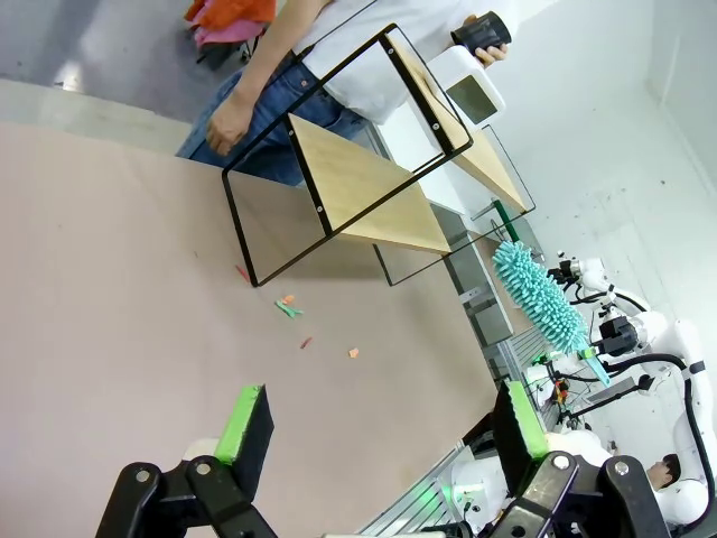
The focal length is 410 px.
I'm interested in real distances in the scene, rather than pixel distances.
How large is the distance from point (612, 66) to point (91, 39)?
11.555ft

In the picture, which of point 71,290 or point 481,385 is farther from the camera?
point 481,385

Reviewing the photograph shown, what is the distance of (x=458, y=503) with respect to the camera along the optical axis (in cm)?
91.5

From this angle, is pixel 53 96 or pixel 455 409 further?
pixel 53 96

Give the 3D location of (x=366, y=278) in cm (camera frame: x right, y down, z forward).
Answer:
(1.7, 0.7, 83.2)

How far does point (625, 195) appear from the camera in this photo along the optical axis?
116.22 inches

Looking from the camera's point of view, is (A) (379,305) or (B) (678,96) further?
(B) (678,96)

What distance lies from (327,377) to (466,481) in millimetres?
598

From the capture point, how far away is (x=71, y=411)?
30.0 centimetres

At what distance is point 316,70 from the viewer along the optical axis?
69.2 centimetres

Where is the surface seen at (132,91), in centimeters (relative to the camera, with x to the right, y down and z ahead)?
(-103.4, -84.1, 152.8)

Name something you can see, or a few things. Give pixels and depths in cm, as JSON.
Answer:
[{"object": "duster", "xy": [541, 298], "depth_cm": 78.1}]

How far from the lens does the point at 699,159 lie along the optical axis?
98.59 inches

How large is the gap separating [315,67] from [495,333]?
2.381m

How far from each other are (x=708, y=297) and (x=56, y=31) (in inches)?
181.88

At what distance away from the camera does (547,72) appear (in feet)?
8.061

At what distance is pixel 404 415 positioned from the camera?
0.725 metres

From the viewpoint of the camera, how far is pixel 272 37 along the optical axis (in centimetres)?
61.3
